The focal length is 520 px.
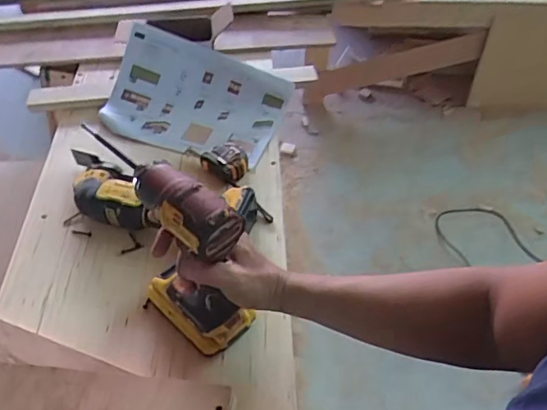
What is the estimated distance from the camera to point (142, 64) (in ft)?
3.00

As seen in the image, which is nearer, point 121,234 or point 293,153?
point 121,234

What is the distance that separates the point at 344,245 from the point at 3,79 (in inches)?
47.45

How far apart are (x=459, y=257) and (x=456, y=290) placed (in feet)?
4.76

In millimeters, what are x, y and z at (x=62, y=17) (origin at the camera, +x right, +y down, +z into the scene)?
(-431, -384, 1083)

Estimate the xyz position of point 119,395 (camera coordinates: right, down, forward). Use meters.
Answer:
(-0.160, 0.198, 0.546)

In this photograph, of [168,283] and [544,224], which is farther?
[544,224]

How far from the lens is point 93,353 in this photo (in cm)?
62.3

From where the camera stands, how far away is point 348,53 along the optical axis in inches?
90.26

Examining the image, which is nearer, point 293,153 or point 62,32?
point 62,32

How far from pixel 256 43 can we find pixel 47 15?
17.11 inches

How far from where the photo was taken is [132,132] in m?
0.88

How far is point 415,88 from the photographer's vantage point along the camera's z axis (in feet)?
7.82

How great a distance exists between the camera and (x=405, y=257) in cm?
185.1

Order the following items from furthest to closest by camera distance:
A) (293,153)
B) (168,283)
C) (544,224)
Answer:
(293,153)
(544,224)
(168,283)

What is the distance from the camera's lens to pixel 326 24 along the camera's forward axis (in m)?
1.10

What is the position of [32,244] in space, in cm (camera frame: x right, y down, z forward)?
(-33.7, 5.6, 74.1)

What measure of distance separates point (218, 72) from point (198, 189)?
0.50 metres

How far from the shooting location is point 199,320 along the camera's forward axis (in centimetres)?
59.9

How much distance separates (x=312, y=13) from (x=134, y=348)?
818mm

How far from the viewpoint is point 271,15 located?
115.2cm

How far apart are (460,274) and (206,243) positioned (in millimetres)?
243

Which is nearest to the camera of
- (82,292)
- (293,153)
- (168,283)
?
(168,283)
